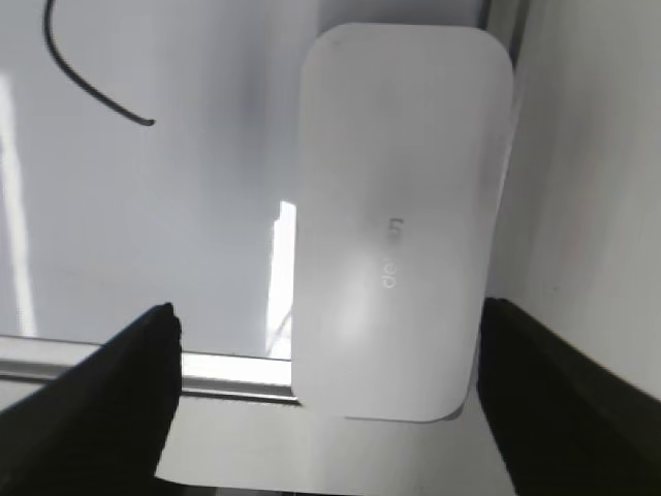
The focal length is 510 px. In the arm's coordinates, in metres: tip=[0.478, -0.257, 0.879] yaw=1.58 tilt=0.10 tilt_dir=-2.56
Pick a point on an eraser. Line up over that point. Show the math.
Eraser: at (399, 218)
Going straight down, the gripper lands at: (333, 254)
Gap right in the image ≈ 0.022 m
Gap up in the image ≈ 0.013 m
Image right, in the arm's axes = (cos(yaw), sin(yaw)) = (cos(1.58), sin(1.58)) = (-0.009, 1.000)
Image up, in the arm's axes = (-sin(yaw), cos(yaw)) = (-1.000, -0.009)
Move = gap right × image right + gap up × image up = 0.022 × (-0.009, 1.000) + 0.013 × (-1.000, -0.009) = (-0.013, 0.022) m
New position = tip + move = (0.478, -0.257) + (-0.013, 0.022) = (0.465, -0.235) m
Distance to move = √((-0.013)² + 0.022²) = 0.026 m
Lined up before moving (within 0.02 m)? 0.026 ≥ 0.02, so no
